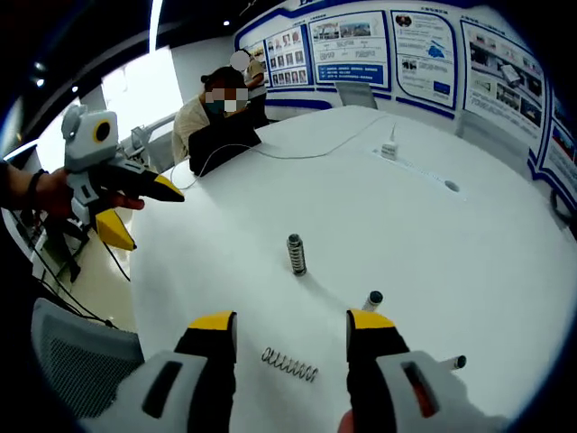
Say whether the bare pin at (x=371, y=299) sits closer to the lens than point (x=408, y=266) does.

Yes.

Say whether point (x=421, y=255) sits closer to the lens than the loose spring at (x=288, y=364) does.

No.

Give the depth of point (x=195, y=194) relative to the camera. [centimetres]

37.8 cm.

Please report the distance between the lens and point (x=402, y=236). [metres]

0.228 m.

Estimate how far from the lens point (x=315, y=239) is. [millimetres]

247 mm.

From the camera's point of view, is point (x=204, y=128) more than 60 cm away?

No.

